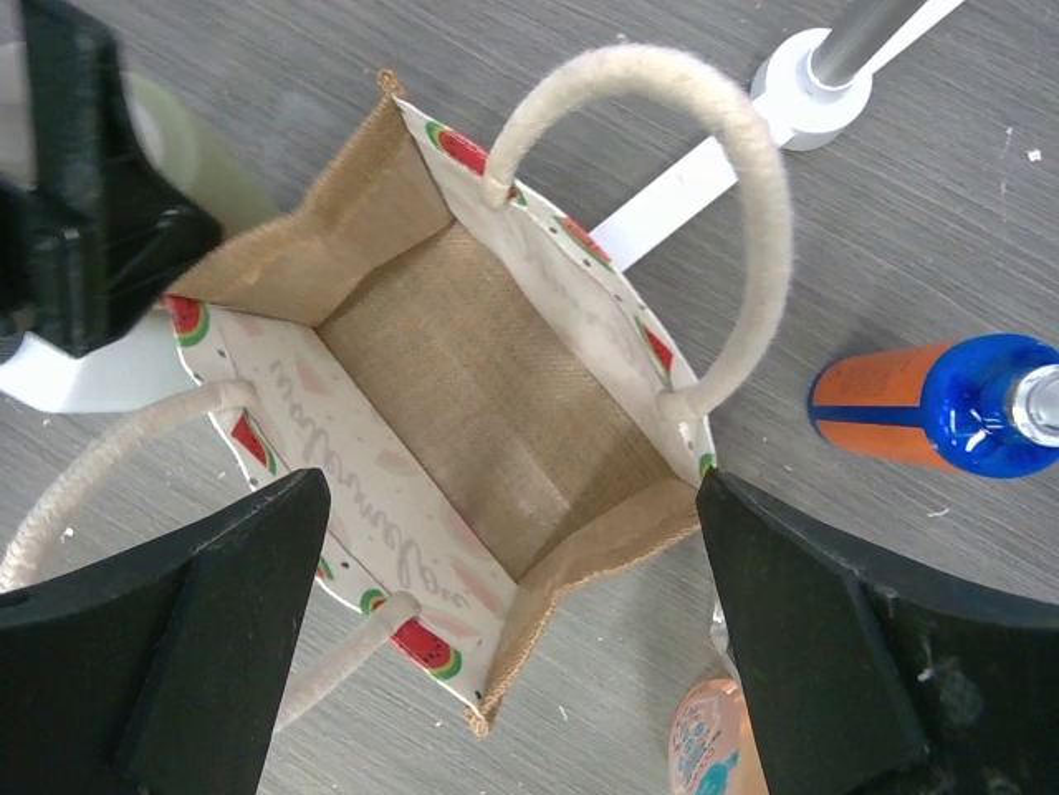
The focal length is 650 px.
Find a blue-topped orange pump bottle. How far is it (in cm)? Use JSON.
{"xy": [972, 404], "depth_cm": 23.8}
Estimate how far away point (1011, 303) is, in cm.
36.8
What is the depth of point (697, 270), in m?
0.382
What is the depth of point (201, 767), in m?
0.094
